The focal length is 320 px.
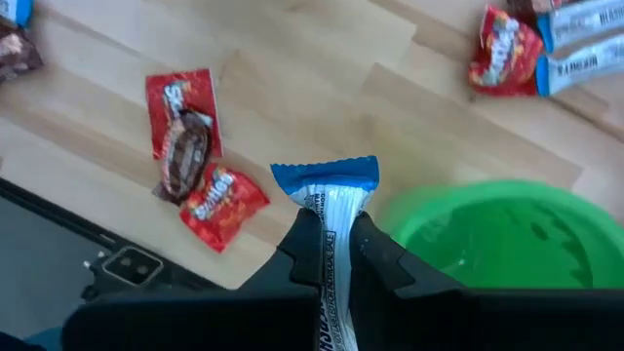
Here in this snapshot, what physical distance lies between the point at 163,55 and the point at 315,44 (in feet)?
0.476

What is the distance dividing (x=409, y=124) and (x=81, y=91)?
12.71 inches

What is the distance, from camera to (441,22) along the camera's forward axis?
10.81 inches

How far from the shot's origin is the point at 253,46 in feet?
0.957

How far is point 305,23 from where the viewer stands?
0.933ft

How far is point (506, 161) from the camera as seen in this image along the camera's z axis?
0.293 meters

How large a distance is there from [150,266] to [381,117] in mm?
273

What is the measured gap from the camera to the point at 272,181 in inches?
12.37

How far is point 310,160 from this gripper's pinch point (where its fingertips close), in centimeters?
20.1

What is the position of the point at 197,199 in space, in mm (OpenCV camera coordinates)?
(-111, 26, 312)

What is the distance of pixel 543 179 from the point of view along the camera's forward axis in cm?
29.3

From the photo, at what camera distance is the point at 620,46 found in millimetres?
255

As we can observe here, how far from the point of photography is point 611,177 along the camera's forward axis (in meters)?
0.288

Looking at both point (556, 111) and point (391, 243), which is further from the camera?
point (556, 111)

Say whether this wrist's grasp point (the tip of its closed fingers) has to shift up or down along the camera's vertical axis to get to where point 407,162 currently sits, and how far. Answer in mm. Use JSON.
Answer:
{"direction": "up", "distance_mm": 29}

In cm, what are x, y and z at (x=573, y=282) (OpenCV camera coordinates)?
(17.8, 7.4, 21.1)

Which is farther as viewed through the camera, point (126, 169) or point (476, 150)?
point (126, 169)

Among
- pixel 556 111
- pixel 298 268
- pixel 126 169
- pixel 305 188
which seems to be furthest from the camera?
pixel 126 169

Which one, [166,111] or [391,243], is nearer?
[391,243]

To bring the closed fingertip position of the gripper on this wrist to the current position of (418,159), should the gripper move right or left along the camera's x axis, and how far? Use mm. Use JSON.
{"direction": "right", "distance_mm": 92}

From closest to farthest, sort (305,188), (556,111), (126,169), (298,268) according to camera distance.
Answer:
(298,268) < (305,188) < (556,111) < (126,169)

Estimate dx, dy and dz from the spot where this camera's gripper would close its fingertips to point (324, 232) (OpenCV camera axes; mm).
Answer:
(-7, -2, -20)

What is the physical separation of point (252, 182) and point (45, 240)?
251 mm

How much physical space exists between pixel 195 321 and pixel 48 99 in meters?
0.390

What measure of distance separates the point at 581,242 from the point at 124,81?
0.390m

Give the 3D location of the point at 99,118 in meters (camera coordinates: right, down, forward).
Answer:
(-0.212, -0.055, 0.317)

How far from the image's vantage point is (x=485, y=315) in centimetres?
3.6
